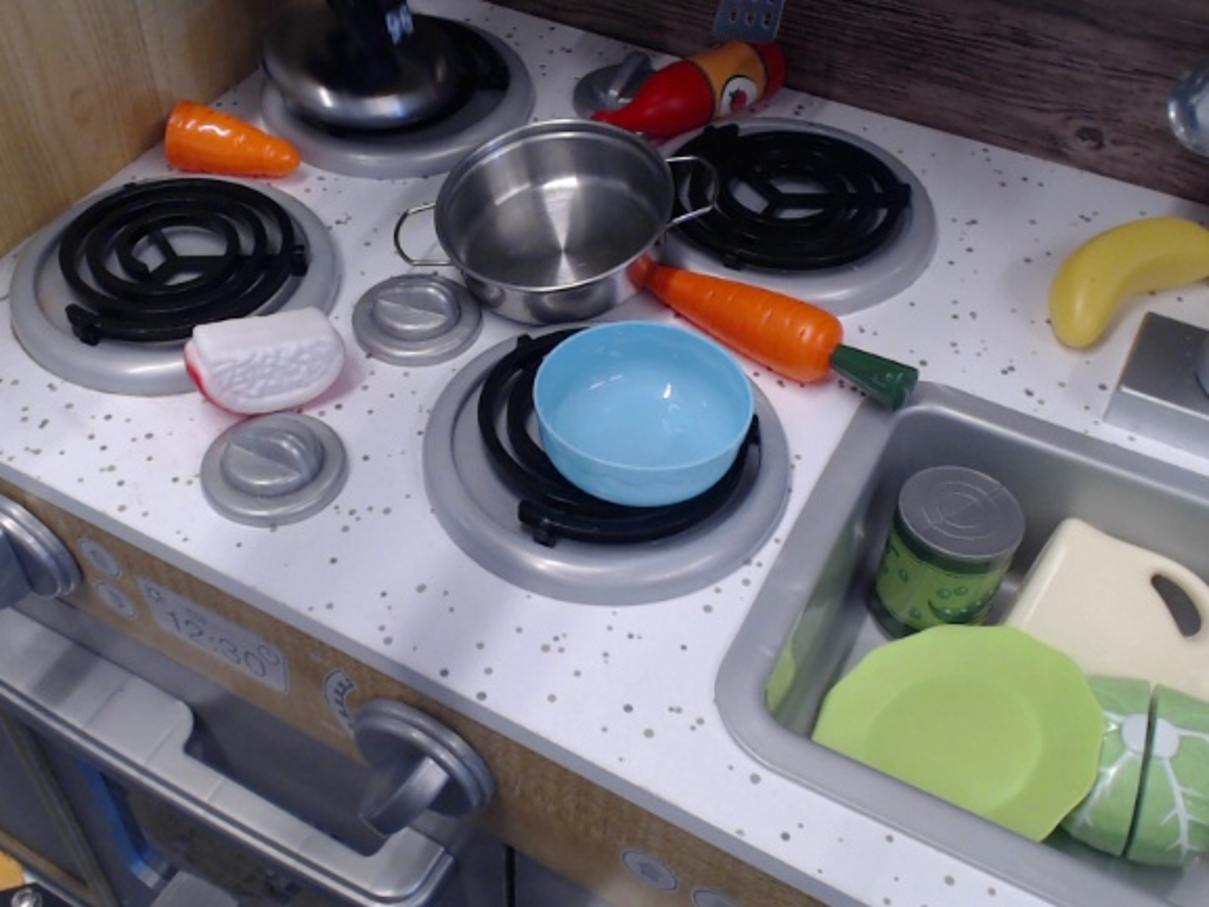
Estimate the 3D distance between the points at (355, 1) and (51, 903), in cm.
37.7
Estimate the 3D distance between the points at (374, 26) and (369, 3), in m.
0.024
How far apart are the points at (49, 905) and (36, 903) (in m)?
0.003
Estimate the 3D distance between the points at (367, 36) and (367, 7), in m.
0.012
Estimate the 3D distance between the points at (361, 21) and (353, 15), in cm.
0.5
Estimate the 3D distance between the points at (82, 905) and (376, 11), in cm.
39.6
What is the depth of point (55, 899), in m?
0.268
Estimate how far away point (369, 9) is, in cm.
54.7
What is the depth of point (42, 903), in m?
0.267
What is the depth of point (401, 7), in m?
0.511
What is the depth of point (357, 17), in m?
0.536
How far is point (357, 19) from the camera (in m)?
0.538
